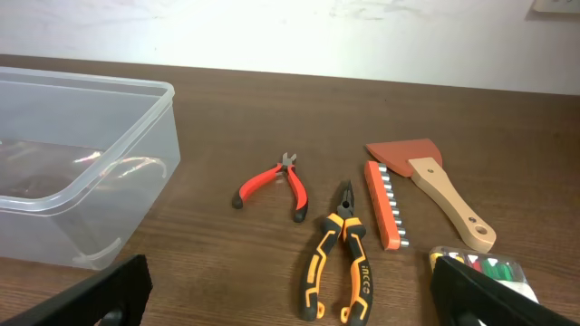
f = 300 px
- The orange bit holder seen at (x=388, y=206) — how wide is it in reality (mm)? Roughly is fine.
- 24 mm.
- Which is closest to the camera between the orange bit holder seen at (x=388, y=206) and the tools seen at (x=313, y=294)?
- The tools.
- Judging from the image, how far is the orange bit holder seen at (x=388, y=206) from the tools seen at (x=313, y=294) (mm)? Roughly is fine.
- 128 mm.
